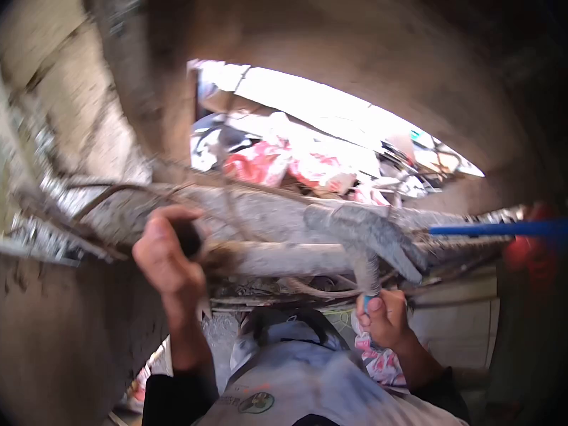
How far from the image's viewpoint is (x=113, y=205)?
0.264 metres

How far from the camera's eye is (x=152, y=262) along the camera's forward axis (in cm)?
16.1

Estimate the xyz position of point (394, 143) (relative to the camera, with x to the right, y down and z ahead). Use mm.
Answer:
(982, -608, 1677)

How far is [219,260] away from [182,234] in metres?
0.059

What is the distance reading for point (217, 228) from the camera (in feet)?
1.011

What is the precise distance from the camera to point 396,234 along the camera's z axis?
0.527 ft

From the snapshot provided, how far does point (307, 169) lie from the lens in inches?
39.10

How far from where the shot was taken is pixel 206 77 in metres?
1.070

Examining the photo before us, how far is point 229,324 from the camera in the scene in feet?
4.952

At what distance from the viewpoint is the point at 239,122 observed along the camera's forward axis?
1.170 m

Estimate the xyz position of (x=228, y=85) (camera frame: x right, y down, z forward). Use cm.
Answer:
(-33.4, -80.1, 116.9)

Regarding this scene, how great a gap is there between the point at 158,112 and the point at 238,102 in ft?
3.897

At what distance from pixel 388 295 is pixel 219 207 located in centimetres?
26.7

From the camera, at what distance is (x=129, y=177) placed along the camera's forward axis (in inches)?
19.17

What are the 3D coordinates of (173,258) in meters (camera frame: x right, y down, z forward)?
(-0.091, 0.038, 0.161)
